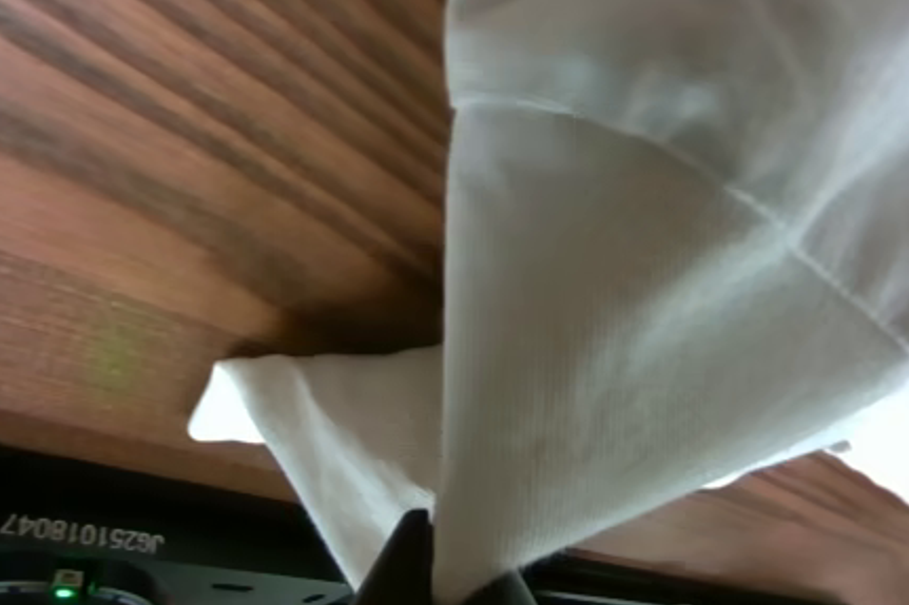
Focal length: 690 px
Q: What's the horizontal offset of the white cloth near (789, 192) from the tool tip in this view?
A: right 72 mm
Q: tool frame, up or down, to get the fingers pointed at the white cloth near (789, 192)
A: up
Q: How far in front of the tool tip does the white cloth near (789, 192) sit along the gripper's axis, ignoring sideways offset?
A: 67 mm
